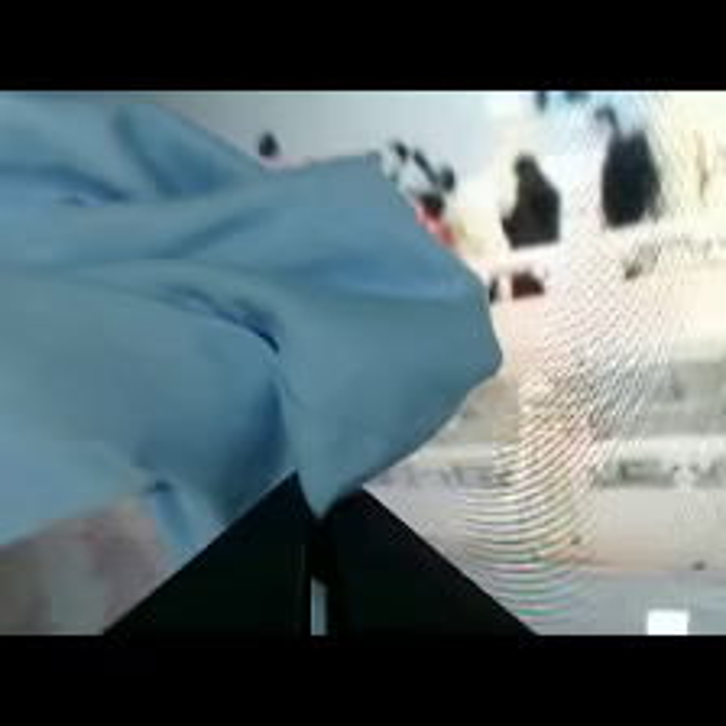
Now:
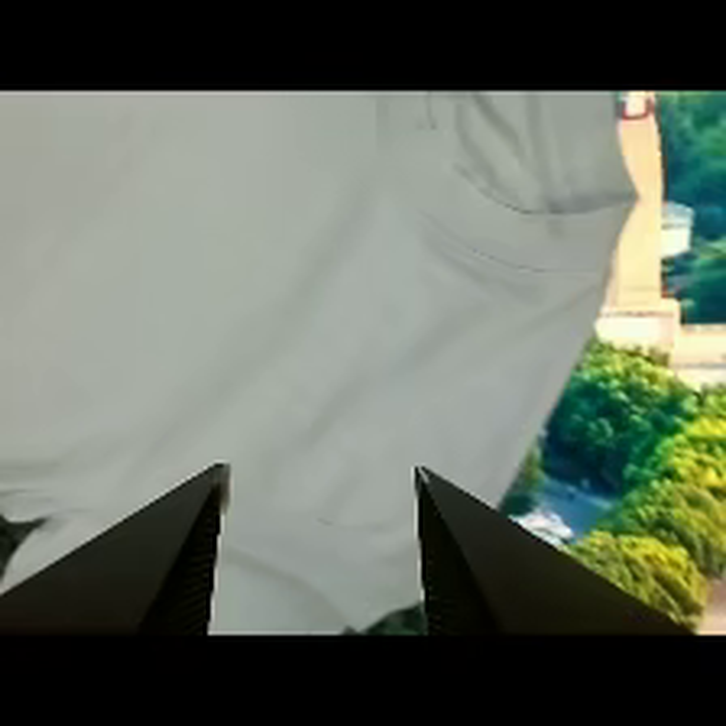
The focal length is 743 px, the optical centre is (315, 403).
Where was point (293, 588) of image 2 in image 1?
out of view
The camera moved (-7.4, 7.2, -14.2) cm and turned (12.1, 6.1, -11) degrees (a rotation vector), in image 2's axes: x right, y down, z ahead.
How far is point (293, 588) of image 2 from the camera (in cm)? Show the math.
In image 1: out of view, so can't triangulate
Estimated depth ≈ 37.5 cm
